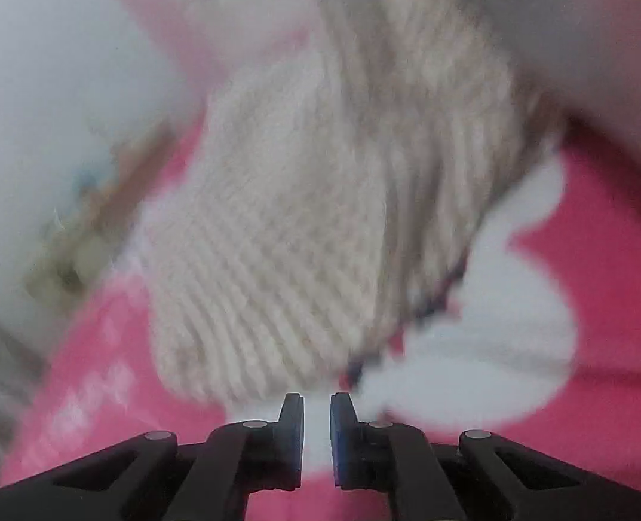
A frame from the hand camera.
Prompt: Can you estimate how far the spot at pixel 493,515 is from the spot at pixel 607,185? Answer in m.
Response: 0.169

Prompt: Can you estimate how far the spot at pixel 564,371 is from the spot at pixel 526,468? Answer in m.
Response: 0.081

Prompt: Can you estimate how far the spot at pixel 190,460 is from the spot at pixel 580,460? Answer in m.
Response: 0.115

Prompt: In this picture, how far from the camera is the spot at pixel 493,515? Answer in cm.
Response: 6.1

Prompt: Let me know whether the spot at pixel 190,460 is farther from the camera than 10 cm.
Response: Nope

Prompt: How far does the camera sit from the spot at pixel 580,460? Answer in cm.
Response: 11.4

